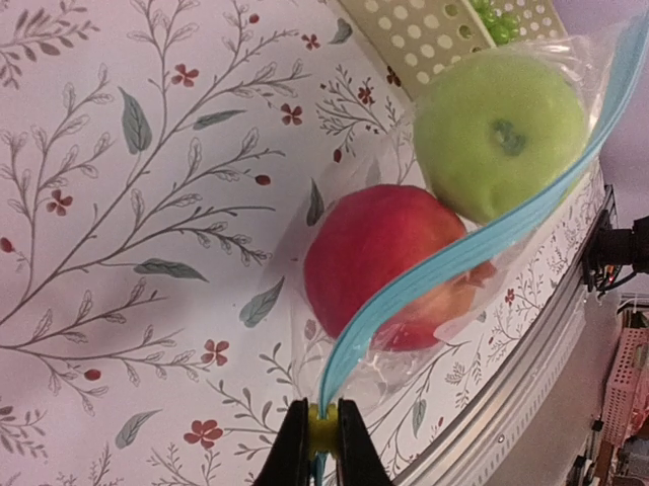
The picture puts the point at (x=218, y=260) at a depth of 16.2cm.
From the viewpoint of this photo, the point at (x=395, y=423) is 21.9cm away.
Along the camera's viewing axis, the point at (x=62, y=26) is 11.7cm out.
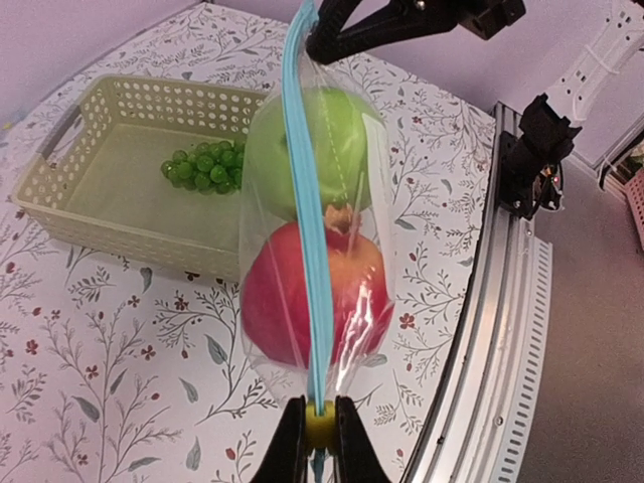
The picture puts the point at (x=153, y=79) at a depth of 35.2cm.
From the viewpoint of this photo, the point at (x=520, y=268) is 40.9cm away.
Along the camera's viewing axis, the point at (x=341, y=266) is 13.1cm out.
